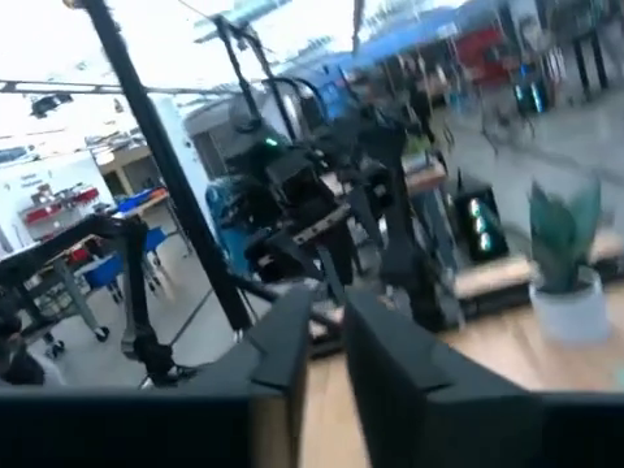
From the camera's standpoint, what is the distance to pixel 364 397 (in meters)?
0.086

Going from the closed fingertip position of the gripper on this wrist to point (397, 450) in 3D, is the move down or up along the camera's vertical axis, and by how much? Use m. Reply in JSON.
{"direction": "down", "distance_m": 0.017}

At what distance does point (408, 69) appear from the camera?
4.904m

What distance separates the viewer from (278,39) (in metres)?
4.547

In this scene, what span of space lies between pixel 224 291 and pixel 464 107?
5.023 meters

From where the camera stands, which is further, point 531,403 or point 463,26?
point 463,26

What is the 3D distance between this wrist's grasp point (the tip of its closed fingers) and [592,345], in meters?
0.675

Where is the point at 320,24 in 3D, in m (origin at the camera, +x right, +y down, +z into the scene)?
(0.086, -2.285, 4.577)

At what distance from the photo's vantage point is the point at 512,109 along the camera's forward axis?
5.228 meters

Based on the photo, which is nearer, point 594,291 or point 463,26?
point 594,291

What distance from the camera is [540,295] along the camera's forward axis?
26.35 inches

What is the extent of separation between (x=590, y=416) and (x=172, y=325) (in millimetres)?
3809

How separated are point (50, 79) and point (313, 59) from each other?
268.8cm

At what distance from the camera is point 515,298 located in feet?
2.569

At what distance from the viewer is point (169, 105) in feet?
15.084

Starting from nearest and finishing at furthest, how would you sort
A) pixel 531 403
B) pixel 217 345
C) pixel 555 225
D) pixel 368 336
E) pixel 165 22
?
pixel 531 403 → pixel 368 336 → pixel 555 225 → pixel 217 345 → pixel 165 22

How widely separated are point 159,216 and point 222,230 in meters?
3.459

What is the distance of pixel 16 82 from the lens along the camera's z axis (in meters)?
3.771

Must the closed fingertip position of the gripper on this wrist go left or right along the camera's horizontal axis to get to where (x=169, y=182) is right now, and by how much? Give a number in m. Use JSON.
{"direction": "left", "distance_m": 0.272}

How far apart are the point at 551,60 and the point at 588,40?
446 mm

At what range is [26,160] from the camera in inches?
176.55

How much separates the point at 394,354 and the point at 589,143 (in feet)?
15.981

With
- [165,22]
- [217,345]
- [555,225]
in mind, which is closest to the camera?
[555,225]

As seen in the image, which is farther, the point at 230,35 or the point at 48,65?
the point at 48,65

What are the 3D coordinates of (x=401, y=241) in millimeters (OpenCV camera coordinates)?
(160, 13, 776)

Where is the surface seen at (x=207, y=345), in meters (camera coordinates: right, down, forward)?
(-0.764, 0.808, 3.039)

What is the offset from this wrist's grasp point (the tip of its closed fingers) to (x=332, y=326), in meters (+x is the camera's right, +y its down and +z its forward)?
(0.033, 0.166, 0.731)
